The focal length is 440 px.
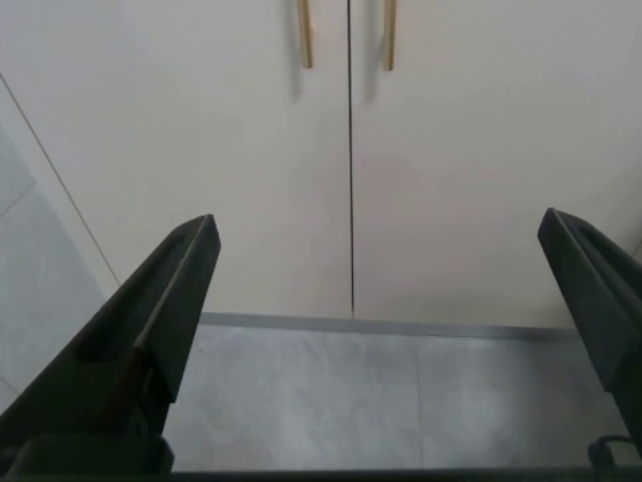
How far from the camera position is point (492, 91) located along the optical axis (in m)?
0.448

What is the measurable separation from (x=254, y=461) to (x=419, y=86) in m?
0.594

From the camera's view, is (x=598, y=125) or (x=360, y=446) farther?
(x=360, y=446)

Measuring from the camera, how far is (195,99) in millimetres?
495

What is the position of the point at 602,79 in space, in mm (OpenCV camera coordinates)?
(284, -163, 424)

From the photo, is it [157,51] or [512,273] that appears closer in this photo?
[157,51]

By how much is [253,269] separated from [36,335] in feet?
0.990

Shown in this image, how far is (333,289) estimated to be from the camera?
2.265ft

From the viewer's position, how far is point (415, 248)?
2.012 ft

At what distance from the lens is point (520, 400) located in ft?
2.357

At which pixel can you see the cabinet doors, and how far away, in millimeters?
(351, 159), 528 millimeters

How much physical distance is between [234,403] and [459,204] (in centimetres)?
50.0

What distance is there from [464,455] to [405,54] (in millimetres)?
589

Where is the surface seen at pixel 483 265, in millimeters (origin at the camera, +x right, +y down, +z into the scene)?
(234, 36, 621)

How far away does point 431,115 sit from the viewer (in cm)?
47.5

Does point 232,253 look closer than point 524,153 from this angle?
No

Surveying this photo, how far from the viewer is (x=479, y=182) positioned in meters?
0.526

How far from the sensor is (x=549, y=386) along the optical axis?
28.87 inches
